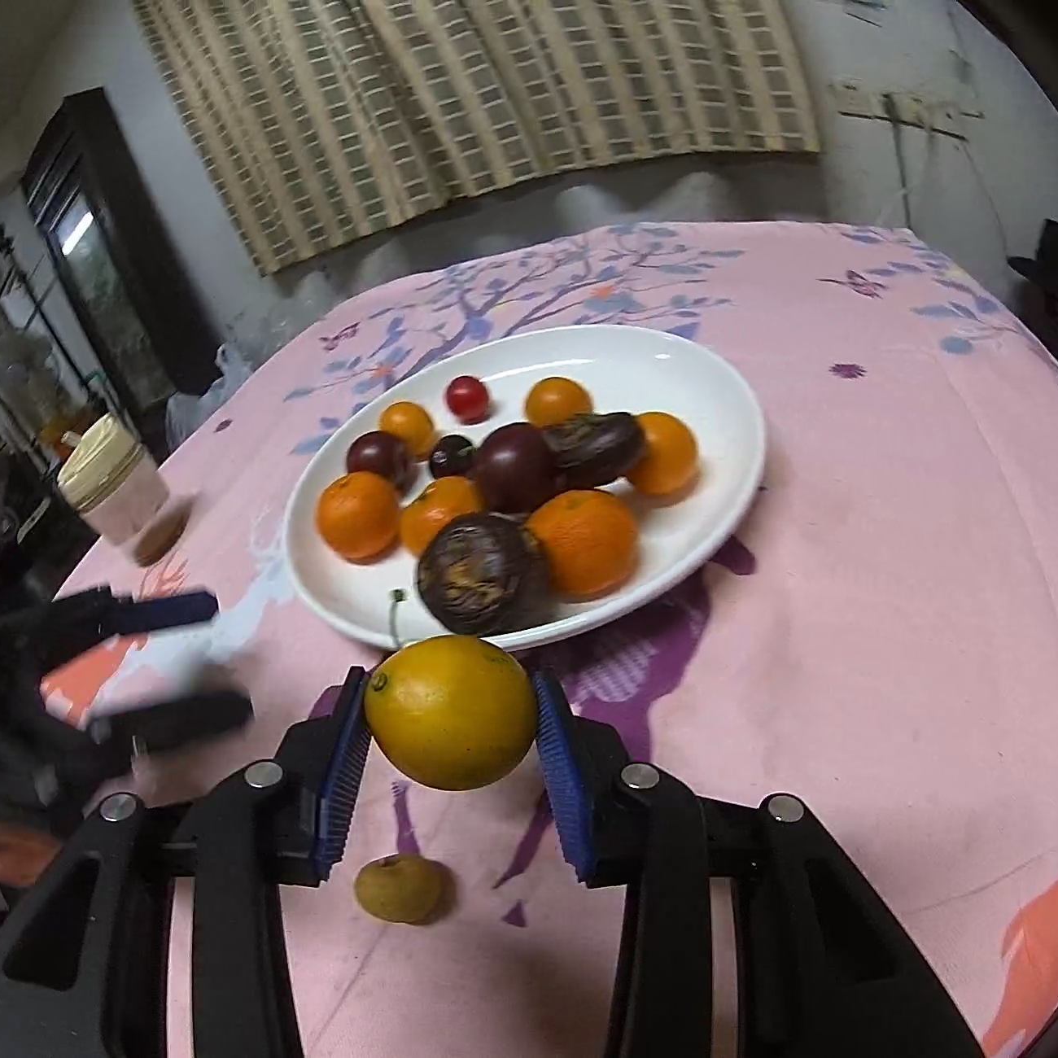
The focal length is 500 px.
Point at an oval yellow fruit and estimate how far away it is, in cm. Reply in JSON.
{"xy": [448, 706], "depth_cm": 10.1}
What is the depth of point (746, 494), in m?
0.16
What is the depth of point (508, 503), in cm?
20.5
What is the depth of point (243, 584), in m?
0.30
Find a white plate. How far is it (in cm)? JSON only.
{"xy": [634, 369], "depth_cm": 27.9}
